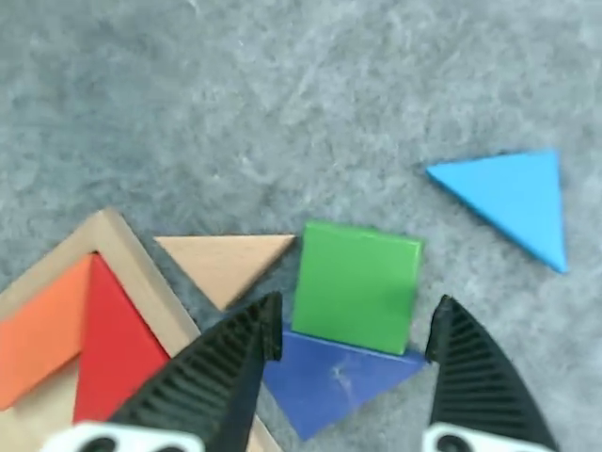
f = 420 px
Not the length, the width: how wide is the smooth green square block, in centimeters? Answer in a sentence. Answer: That'd be about 3.5cm.
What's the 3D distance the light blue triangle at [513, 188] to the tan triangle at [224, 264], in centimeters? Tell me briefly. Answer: About 8.8cm.
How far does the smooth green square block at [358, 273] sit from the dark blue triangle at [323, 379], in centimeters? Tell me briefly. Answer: 3.5cm or so.
